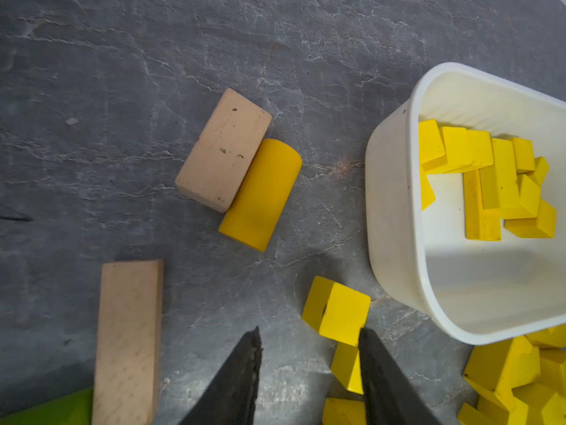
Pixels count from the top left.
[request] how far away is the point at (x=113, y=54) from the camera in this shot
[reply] 15.0 cm.
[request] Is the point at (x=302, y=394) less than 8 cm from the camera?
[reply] Nope.
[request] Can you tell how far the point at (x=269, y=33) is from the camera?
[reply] 18.0 cm.
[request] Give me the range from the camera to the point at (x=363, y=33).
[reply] 20.6 cm.
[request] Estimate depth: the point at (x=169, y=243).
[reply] 14.9 cm.
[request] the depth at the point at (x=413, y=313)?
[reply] 19.5 cm.
